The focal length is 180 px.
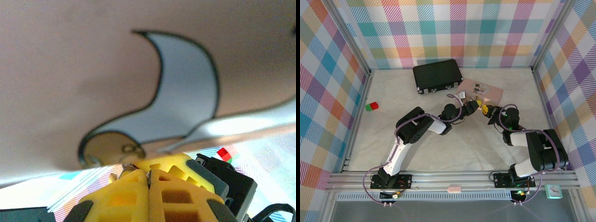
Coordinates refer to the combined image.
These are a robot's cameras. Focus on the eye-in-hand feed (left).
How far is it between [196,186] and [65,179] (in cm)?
76.8

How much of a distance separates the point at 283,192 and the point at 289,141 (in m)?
0.246

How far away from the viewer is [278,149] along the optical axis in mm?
257

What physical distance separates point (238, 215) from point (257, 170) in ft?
1.329

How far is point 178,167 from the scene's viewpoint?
110 millimetres

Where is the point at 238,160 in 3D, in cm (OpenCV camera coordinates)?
(30.7, 16.3, 60.1)

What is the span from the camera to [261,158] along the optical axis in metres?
0.357

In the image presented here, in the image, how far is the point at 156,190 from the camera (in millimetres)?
70

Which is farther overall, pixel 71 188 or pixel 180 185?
pixel 71 188

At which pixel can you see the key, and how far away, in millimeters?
(148,179), 78 millimeters

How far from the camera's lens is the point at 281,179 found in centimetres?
33.8

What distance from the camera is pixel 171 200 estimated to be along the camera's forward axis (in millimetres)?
73

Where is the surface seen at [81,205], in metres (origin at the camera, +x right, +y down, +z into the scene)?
(-0.022, 0.032, 0.061)

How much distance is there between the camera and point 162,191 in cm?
7.0

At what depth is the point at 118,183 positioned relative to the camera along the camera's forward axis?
0.075m

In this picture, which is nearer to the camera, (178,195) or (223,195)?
(178,195)

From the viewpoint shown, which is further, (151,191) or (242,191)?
(242,191)

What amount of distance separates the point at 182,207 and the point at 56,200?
2.843 ft
